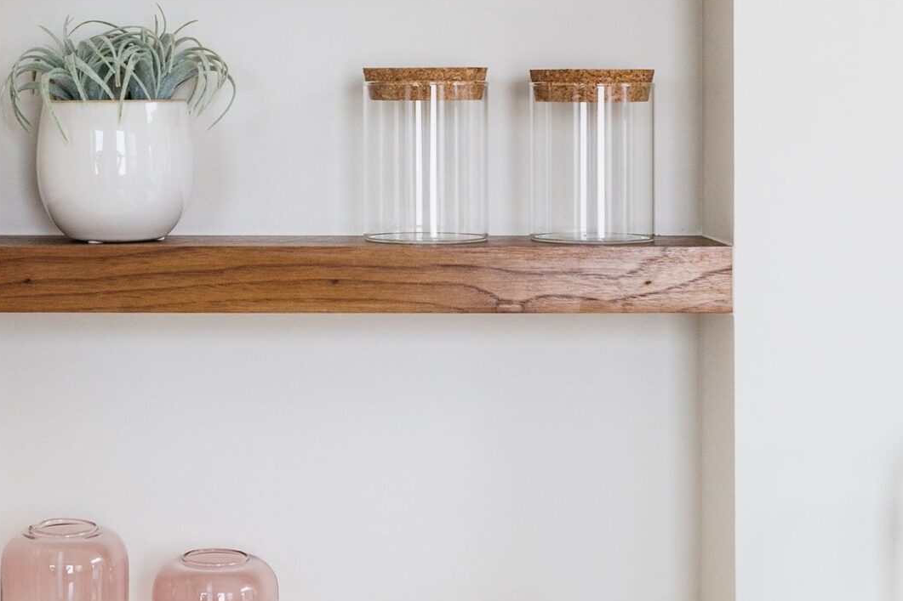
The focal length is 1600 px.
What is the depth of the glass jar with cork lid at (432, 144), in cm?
116.1
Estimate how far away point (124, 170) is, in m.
1.088
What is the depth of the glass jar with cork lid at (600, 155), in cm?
114.9
